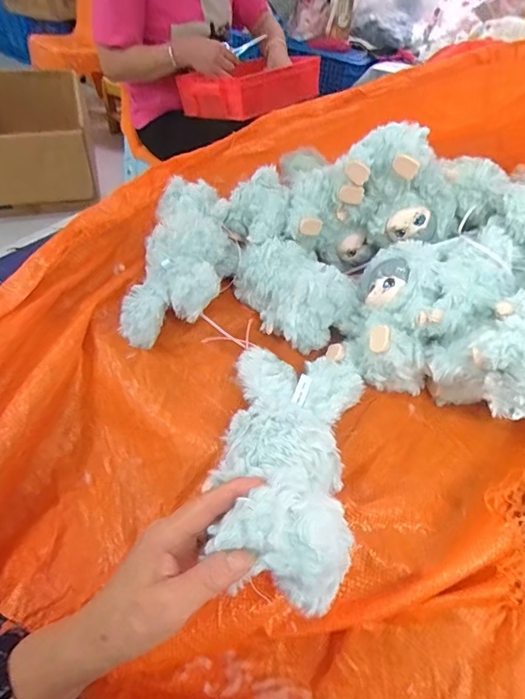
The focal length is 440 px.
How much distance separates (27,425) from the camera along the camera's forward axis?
41.6 cm

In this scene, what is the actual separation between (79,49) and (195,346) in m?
2.36

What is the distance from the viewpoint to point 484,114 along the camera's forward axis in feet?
1.88

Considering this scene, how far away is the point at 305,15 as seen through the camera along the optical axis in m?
1.53

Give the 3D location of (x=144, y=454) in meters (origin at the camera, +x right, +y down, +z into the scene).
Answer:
(-0.112, 0.099, 0.421)

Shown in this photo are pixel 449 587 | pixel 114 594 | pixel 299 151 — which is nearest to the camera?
pixel 114 594

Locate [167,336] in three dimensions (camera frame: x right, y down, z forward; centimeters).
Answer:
(-10.4, -1.4, 48.7)

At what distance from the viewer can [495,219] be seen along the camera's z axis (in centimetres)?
45.8

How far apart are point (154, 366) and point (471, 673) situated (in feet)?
1.18

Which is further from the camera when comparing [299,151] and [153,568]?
[299,151]

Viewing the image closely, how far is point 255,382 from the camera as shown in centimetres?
39.2

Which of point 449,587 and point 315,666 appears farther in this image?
point 315,666

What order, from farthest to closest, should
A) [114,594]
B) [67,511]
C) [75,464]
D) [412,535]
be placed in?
[75,464], [67,511], [412,535], [114,594]

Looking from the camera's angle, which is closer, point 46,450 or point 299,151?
point 46,450

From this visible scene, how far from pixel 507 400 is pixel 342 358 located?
0.494 feet

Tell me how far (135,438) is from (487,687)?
1.096ft

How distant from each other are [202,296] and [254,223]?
140 mm

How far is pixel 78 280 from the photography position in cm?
51.0

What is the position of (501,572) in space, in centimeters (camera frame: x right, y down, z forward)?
(16.4, 15.3, 30.4)

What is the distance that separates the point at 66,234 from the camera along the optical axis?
1.638 feet

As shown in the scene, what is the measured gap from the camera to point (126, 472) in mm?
430

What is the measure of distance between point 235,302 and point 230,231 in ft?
0.29

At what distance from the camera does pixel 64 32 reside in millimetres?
2036
